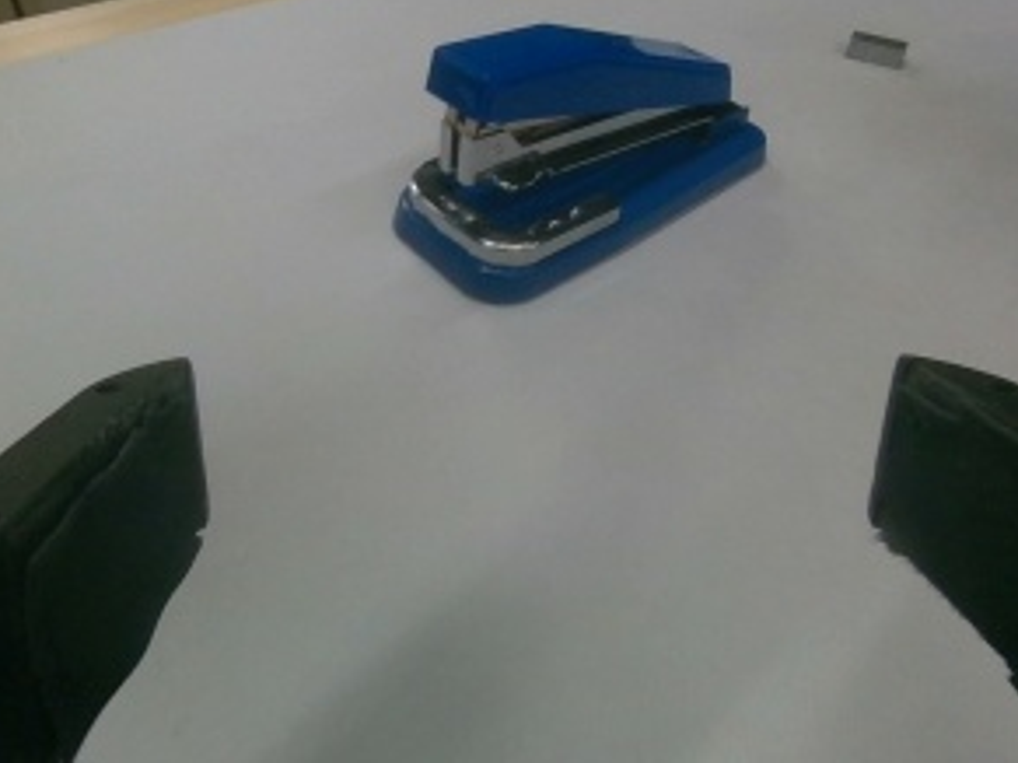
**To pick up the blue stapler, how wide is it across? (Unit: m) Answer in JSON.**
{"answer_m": 0.070}

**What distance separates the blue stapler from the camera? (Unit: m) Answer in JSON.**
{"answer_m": 0.231}

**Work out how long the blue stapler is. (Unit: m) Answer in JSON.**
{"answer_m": 0.107}

